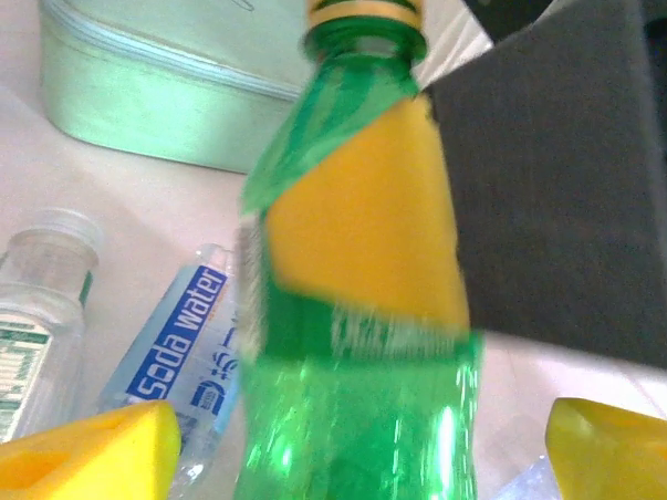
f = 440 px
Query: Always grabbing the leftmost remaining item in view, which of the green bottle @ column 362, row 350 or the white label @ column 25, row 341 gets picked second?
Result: the green bottle
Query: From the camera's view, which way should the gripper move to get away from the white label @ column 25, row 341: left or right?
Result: right
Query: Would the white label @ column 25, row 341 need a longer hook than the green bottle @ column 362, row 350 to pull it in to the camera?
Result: yes
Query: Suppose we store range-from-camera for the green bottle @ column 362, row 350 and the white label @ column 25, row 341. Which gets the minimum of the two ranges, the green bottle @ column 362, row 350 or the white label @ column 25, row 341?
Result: the green bottle
